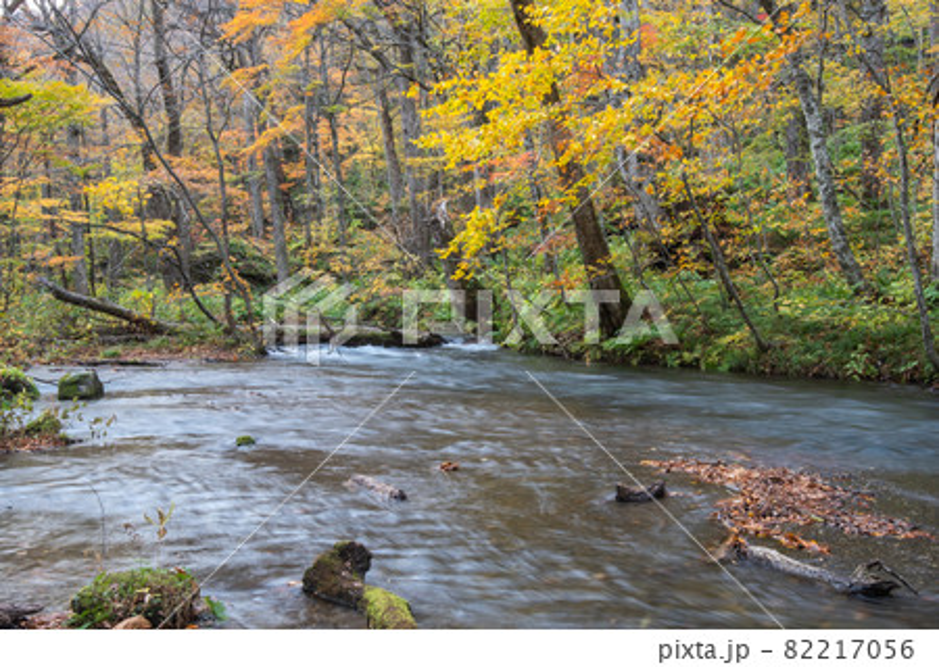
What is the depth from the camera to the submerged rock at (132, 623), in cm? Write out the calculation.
Opposite edges: (112, 627), (152, 626)
Real size across the view: about 17.7 cm
Size in the image = sqrt((152 - 112)^2 + (627 - 626)^2) = 40 px
Focal length: about 630 px
Depth = focal length * real size / size in the image = 630 * 17.7 / 40 = 278.8 cm
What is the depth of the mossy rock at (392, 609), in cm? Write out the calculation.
Opposite edges: (360, 607), (411, 608)
Real size across the view: about 24.6 cm
Size in the image = sqrt((411 - 360)^2 + (608 - 607)^2) = 51 px
Depth = focal length * real size / size in the image = 630 * 24.6 / 51 = 303.9 cm
